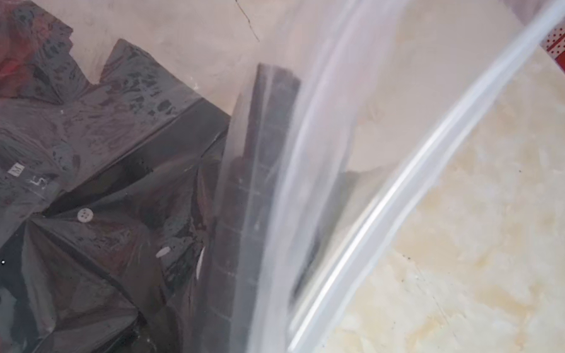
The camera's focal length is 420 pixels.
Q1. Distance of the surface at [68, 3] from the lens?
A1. Around 41.6 cm

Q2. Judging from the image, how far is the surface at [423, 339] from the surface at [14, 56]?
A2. Around 41.4 cm

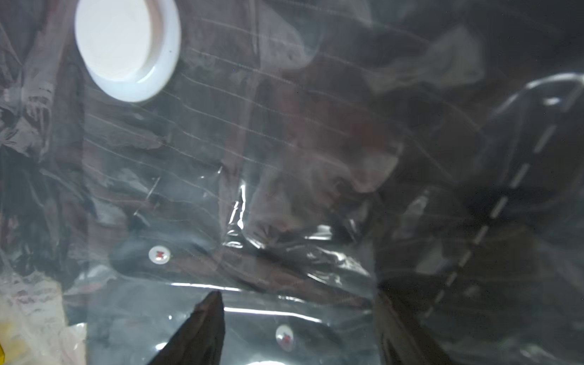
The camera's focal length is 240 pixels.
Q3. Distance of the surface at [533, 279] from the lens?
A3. Around 8.2 cm

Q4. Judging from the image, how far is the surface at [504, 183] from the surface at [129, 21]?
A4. Around 15.6 cm

